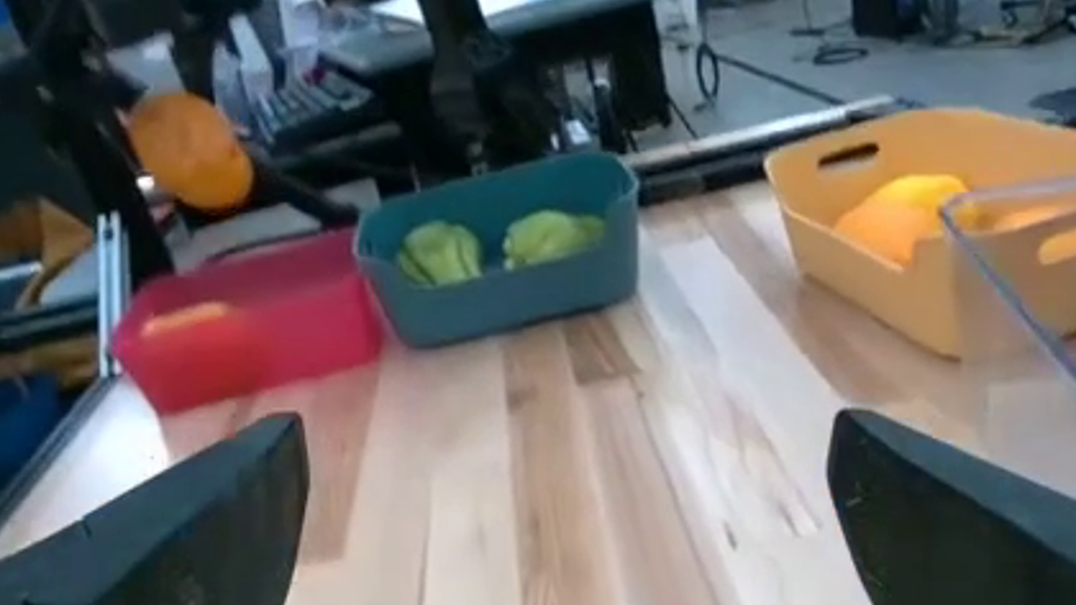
**Question:** If a short strip of tape had to go all the way around its width, which is it more likely to reach around, the orange fruit at (183,134) or the teal basket at (580,185)?
**Answer:** the orange fruit

**Question:** From the viewpoint of someone looking out from the camera, is the red basket at (295,331) on their right or left?
**Answer:** left

